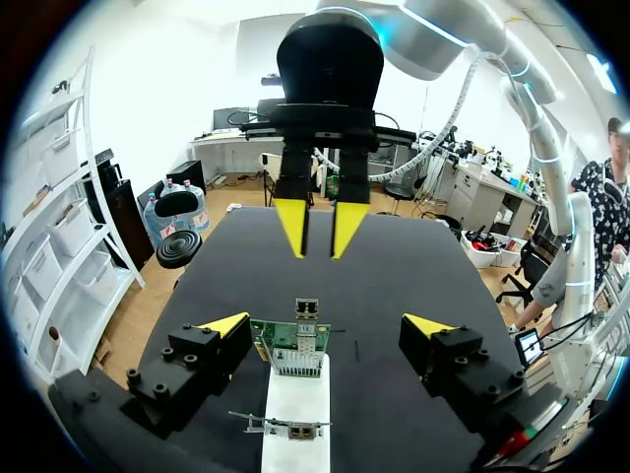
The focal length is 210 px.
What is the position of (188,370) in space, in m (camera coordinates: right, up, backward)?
(-0.046, -0.043, -0.048)

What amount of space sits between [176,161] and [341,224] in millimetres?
2720

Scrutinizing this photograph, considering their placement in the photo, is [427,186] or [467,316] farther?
[427,186]

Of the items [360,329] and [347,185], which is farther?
[360,329]

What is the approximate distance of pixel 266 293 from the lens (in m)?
0.351

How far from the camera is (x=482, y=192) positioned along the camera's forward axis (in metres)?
1.395

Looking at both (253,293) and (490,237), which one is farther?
(490,237)

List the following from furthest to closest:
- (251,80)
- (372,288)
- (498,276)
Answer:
(251,80) > (498,276) > (372,288)

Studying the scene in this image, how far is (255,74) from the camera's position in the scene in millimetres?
2063

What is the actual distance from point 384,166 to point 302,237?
262.9 centimetres

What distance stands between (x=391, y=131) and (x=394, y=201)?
8.425 feet

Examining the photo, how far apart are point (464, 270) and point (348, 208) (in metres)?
0.449

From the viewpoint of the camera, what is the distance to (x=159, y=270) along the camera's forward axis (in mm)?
1313

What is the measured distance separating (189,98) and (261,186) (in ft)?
5.462

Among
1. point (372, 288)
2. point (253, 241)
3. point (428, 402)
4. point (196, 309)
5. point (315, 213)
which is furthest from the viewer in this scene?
point (315, 213)

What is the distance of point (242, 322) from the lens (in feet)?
0.307

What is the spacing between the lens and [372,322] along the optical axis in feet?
1.039

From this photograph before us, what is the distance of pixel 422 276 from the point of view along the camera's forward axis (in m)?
0.406

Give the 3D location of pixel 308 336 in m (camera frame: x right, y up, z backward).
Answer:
(-0.013, -0.078, -0.156)

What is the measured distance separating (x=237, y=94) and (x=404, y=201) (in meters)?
2.802

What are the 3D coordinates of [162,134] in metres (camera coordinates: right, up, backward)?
(-1.796, 1.182, -1.544)

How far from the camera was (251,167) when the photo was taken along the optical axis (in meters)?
2.929

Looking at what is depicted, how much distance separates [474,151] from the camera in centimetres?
157.4
